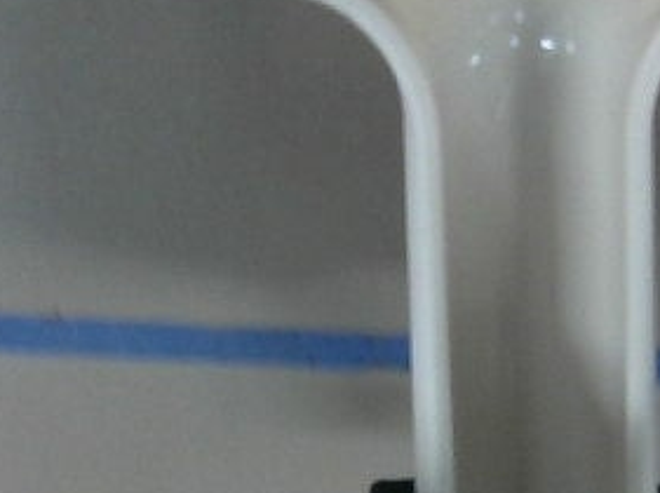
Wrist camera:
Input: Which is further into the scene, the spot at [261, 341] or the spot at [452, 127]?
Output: spot at [261, 341]
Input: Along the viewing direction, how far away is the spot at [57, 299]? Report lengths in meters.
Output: 0.264
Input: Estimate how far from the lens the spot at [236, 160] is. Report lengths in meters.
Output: 0.258
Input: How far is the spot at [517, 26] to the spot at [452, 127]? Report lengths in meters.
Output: 0.016
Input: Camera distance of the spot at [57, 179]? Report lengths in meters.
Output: 0.263
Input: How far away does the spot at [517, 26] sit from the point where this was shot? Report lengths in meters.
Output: 0.145
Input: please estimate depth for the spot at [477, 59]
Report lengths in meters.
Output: 0.144
